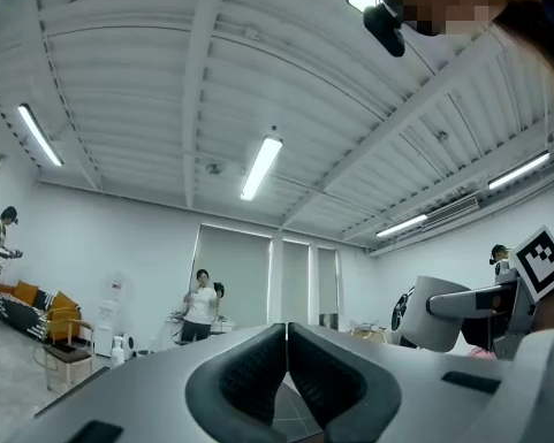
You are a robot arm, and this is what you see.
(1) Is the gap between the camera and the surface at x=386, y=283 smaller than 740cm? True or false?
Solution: True
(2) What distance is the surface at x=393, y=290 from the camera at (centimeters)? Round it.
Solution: 454cm
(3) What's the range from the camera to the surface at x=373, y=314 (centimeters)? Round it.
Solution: 464cm
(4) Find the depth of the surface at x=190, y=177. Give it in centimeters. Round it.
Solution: 279cm
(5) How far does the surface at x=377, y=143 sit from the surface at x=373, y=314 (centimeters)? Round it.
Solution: 517cm
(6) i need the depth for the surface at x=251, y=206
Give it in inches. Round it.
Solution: 156in
